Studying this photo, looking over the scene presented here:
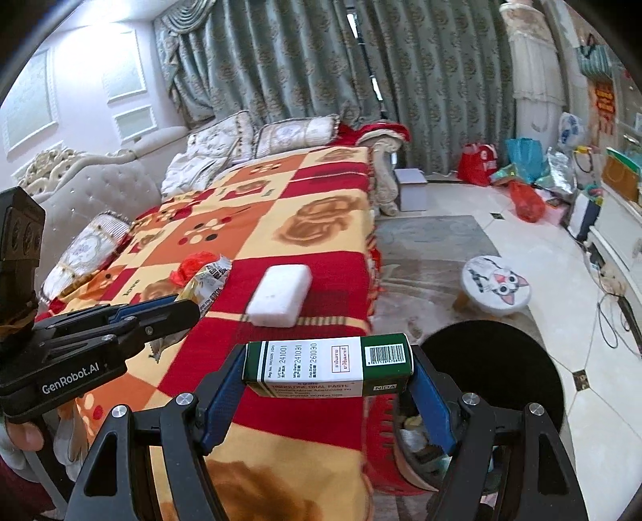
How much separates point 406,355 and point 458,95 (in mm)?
2286

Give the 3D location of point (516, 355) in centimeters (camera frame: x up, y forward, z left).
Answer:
(-8.7, 23.0, -24.0)

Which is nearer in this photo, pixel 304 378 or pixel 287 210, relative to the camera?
pixel 304 378

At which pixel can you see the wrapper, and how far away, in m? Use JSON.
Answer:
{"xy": [209, 281], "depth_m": 0.150}

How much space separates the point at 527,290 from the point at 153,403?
0.96 metres

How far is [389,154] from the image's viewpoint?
4.013 ft

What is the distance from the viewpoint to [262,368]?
10.0cm

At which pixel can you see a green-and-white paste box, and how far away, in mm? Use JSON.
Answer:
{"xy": [328, 363], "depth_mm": 99}

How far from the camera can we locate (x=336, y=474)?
16.0 centimetres

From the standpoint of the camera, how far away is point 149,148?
1395 mm

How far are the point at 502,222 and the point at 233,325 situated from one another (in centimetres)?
156.8

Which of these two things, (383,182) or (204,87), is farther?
(204,87)

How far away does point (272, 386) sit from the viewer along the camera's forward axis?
0.10 m

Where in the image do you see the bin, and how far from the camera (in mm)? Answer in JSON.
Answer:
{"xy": [502, 361], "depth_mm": 249}

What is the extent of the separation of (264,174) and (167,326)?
0.88 m

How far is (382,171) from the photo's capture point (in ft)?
4.06

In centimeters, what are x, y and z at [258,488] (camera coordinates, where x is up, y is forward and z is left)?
(-17.4, 15.4, 5.6)

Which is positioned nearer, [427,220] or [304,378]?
[304,378]

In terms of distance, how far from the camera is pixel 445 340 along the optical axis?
0.867 feet

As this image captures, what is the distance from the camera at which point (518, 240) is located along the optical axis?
1.05m
